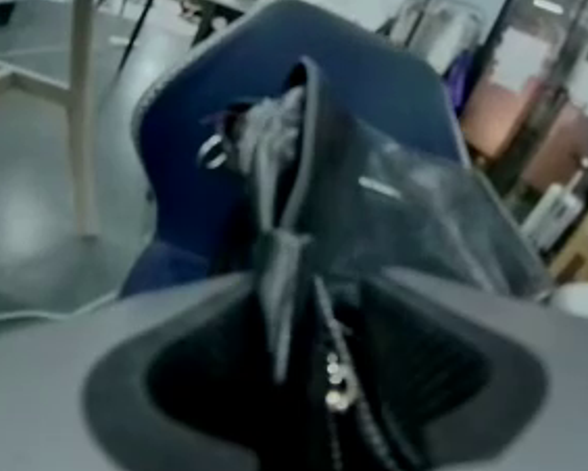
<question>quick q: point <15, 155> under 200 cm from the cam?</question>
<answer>Yep</answer>
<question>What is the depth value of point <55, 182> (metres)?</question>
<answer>0.939 m</answer>
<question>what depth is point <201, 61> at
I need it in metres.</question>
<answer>0.303 m</answer>
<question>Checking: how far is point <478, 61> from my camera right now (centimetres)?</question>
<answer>243.1 cm</answer>
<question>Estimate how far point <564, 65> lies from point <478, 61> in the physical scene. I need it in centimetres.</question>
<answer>82.6 cm</answer>
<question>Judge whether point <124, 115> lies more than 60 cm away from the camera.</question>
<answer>Yep</answer>
